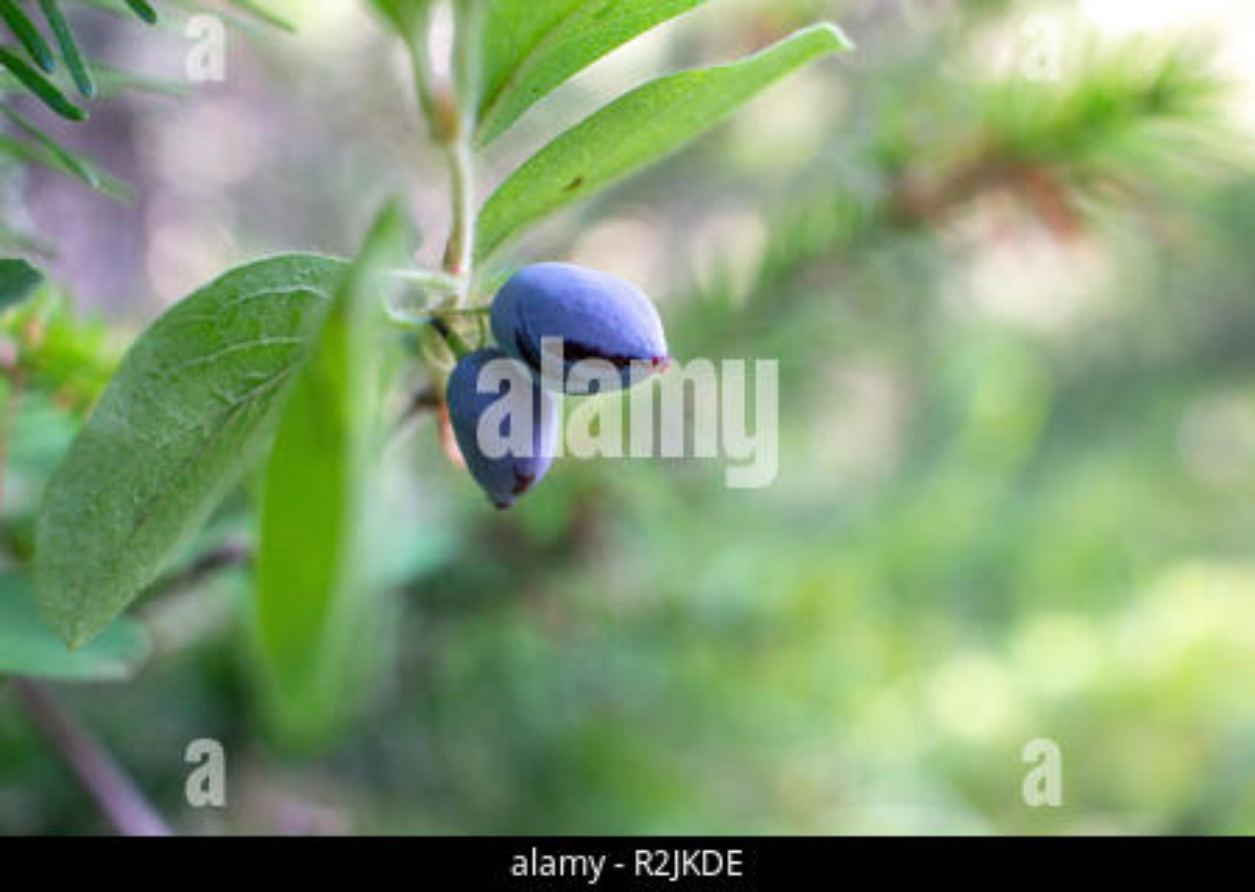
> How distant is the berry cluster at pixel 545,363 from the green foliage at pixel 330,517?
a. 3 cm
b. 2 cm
a. 3 cm
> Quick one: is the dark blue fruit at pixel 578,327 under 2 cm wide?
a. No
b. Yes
b. Yes
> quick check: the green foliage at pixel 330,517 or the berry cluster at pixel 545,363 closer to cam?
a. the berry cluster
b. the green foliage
b. the green foliage
